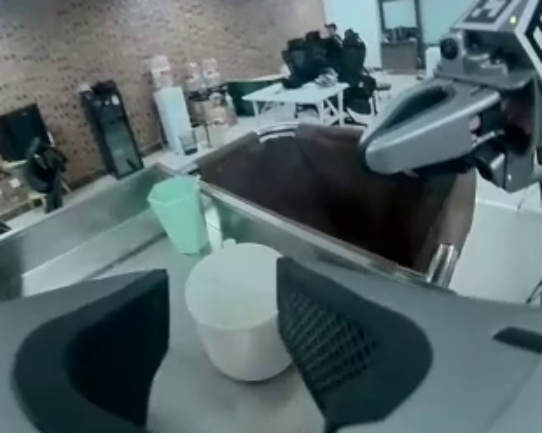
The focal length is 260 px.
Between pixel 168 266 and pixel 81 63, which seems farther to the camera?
pixel 81 63

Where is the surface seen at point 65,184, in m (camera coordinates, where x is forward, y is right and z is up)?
(2.565, -2.434, 0.254)

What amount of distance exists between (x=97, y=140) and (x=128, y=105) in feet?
2.11

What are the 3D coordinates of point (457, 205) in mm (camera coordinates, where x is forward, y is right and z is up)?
(288, 215, 2)

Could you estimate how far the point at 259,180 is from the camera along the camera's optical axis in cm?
61.6

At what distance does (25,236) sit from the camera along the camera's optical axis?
1.005 ft

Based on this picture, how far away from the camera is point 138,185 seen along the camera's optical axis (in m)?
0.42

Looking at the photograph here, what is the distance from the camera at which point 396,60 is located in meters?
5.26

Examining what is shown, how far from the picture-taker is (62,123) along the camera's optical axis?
7.559 ft

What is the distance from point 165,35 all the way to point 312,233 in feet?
12.58

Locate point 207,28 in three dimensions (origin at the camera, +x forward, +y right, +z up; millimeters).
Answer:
(3249, -912, 2863)

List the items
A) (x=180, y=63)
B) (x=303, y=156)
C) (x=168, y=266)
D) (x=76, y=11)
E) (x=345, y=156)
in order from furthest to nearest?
(x=180, y=63), (x=76, y=11), (x=303, y=156), (x=345, y=156), (x=168, y=266)

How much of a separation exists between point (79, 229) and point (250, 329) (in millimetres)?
355

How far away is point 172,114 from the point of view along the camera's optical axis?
9.814ft

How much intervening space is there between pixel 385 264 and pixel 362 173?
0.34m

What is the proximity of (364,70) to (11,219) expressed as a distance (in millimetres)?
4645

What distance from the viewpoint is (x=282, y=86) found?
8.209ft

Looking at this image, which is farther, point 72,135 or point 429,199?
point 72,135

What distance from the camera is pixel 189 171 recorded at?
47.2 cm

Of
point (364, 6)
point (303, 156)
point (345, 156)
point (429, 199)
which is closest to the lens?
point (429, 199)

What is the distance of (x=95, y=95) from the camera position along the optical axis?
7.179 ft

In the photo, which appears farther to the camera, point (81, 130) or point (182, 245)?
point (81, 130)

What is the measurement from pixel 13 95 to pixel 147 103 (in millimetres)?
1711
